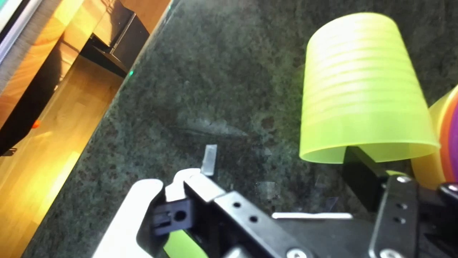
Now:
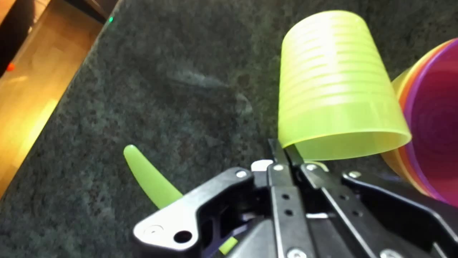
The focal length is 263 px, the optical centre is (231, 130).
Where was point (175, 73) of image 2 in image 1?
[197, 120]
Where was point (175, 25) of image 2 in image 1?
[195, 73]
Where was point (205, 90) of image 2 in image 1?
[229, 136]
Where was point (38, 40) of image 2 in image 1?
[63, 96]
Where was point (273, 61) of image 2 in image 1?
[297, 100]
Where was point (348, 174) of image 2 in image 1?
moved
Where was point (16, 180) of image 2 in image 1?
[32, 244]
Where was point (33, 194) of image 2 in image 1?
out of view
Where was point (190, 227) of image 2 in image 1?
moved
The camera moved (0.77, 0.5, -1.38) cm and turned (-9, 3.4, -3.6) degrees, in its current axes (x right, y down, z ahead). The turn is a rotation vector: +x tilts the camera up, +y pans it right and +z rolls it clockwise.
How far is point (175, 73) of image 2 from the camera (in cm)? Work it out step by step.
Same point in image 1: (197, 120)
Lens distortion: small
Without the rotation = (197, 120) rotated by (9, -3.4, 3.6) degrees = (182, 75)
Shift in x = 182 - 175 = 7 px, too small to triangulate
Estimated depth ~ 21.6 cm
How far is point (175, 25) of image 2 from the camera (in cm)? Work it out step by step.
Same point in image 1: (195, 73)
Lens distortion: small
Without the rotation = (195, 73) rotated by (9, -3.4, 3.6) degrees = (182, 24)
Shift in x = 182 - 175 = 7 px, too small to triangulate
Estimated depth ~ 21.6 cm
